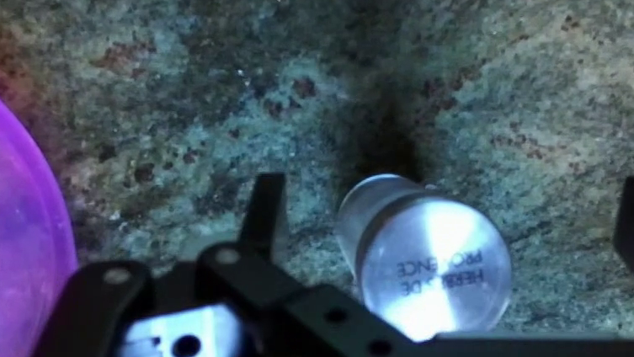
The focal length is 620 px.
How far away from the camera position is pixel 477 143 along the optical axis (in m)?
0.263

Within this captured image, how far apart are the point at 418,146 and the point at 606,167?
0.276 ft

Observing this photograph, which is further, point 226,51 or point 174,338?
point 226,51

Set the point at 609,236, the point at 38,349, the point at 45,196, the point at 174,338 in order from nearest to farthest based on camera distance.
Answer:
the point at 38,349 < the point at 174,338 < the point at 45,196 < the point at 609,236

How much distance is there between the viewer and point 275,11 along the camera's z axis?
25.3cm

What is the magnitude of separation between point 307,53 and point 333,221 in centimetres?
7.2

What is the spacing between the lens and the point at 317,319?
0.092m

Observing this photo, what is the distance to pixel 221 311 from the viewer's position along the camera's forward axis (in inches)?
4.40

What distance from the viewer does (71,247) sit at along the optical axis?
0.234 metres

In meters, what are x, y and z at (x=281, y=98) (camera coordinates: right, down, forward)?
(-0.015, -0.033, 0.256)

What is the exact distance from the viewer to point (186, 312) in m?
0.114

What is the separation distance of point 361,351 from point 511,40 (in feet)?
0.683

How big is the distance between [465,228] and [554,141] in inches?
4.55

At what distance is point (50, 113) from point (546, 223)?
0.698ft

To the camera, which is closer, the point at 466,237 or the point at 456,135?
the point at 466,237

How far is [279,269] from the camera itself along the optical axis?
0.114 metres

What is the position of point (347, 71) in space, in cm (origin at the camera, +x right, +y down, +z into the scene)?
(1.3, -4.5, 25.7)

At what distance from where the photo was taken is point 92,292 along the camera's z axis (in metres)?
0.105

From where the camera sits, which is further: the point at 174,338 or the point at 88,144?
the point at 88,144

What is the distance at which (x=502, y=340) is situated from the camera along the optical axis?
0.319 feet

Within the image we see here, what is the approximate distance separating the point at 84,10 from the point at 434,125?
152 millimetres

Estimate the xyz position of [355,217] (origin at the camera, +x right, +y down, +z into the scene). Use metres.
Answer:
(0.014, 0.014, 0.219)

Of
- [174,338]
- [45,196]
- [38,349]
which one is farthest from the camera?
[45,196]
